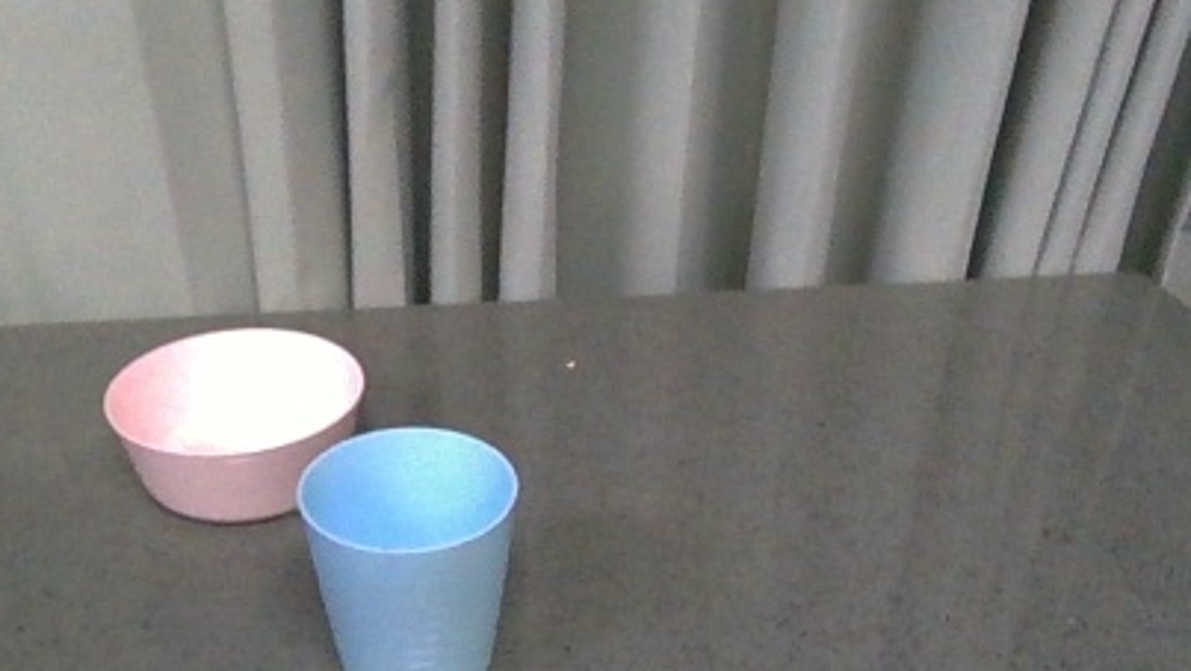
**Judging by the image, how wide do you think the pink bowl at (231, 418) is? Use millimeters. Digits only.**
113

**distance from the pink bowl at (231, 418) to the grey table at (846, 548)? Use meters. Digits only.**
0.302

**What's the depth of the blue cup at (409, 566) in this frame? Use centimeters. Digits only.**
38.3

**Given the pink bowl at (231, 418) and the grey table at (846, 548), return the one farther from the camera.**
pink bowl

